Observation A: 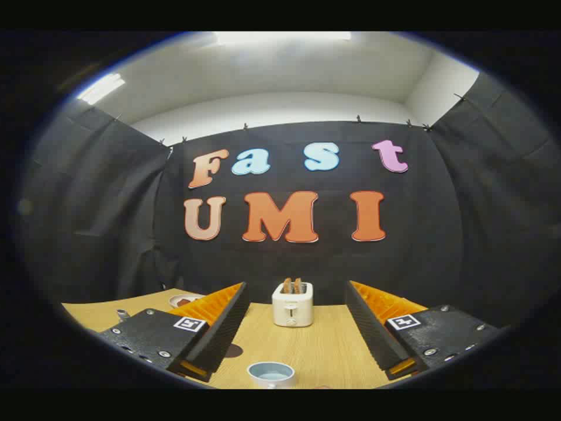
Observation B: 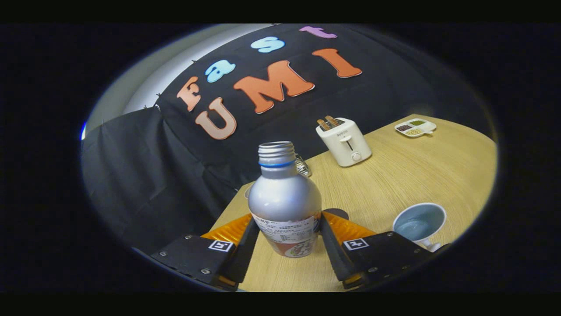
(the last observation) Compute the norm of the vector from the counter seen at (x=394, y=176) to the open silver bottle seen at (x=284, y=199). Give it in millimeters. 334 millimetres
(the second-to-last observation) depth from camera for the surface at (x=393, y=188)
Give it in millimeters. 833 millimetres
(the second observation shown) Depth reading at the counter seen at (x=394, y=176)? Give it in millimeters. 283 millimetres
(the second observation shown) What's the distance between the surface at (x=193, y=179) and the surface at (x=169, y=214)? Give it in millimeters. 405 millimetres
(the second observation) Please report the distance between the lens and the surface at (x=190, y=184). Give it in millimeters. 1004 millimetres
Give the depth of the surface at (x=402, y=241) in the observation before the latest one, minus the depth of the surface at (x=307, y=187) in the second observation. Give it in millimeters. 660 millimetres
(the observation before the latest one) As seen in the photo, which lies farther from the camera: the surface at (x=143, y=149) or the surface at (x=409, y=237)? the surface at (x=143, y=149)
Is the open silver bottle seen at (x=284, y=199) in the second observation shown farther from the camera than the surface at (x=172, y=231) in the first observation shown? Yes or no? no
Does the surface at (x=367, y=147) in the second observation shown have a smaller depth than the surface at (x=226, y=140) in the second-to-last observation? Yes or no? yes
